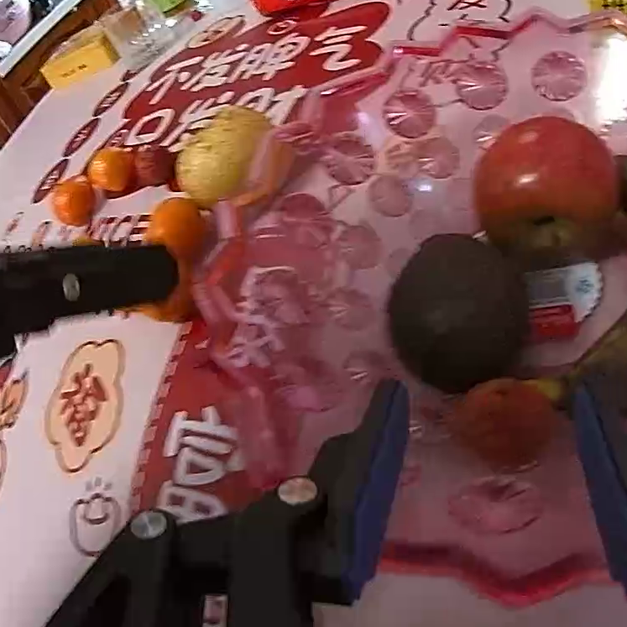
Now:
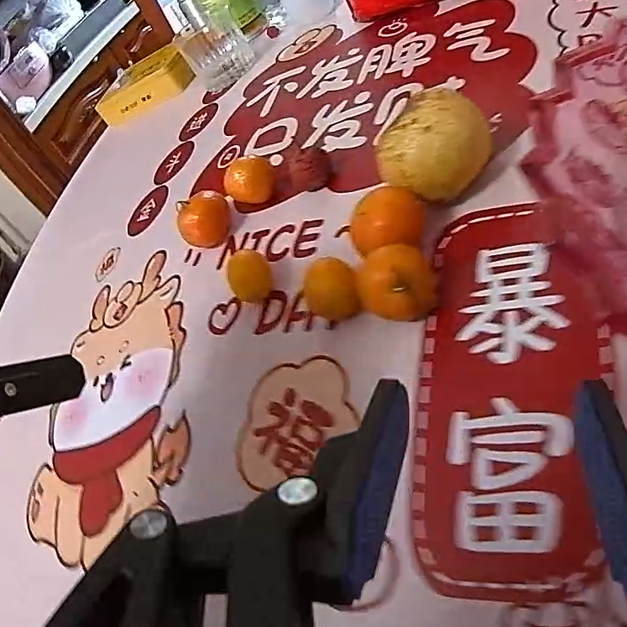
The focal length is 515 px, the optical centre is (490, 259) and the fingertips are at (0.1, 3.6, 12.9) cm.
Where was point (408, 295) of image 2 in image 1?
[172, 298]
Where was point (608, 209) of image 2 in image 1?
[315, 246]
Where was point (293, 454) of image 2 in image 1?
[78, 419]
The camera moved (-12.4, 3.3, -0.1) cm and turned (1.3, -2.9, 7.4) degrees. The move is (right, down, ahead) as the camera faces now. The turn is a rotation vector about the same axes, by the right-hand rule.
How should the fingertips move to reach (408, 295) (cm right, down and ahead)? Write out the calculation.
Same point in image 1: (172, 298)
Lens distortion: too large to triangulate
Depth ~ 25.0 cm
Right of the camera = (x - centre x) * depth / focal length = (408 - 490) * 25.0 / 515 = -4.0 cm
Down from the camera = (y - centre y) * depth / focal length = (295 - 259) * 25.0 / 515 = 1.7 cm
From the fingertips = (right, down, depth) - fingertips = (-4.0, 1.7, 25.0) - (0.1, 3.6, 12.9) = (-4.1, -1.9, 12.1) cm
Would closing now pinch that exact spot? no
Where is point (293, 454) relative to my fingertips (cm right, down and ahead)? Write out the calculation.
Same point in image 1: (78, 419)
Lens distortion: too large to triangulate
Depth ~ 24.0 cm
Right of the camera ~ -10.2 cm
Down from the camera ~ 10.1 cm
From the fingertips = (right, down, depth) - fingertips = (-10.2, 10.1, 24.0) - (0.1, 3.6, 12.9) = (-10.3, 6.5, 11.1) cm
Would closing now pinch that exact spot? no
